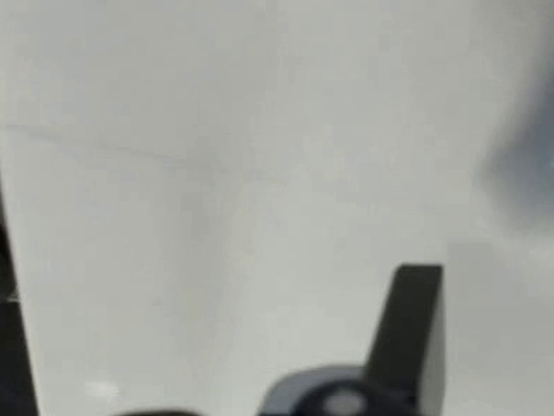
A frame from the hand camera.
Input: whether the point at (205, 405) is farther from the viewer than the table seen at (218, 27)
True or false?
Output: True
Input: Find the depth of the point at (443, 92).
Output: 15.3 centimeters
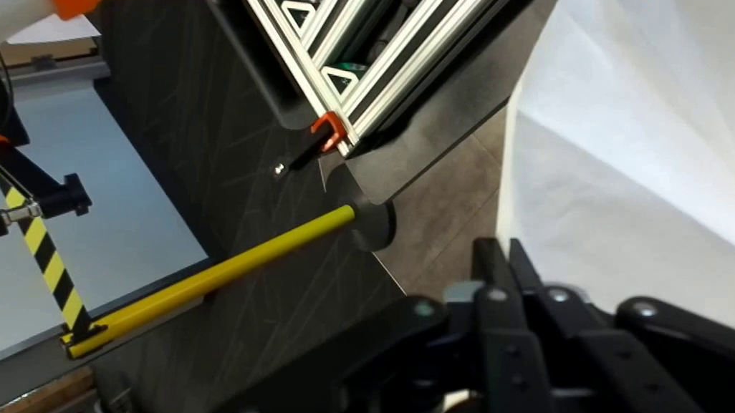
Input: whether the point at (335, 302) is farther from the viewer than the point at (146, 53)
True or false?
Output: False
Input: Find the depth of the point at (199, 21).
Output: 255.0 centimeters
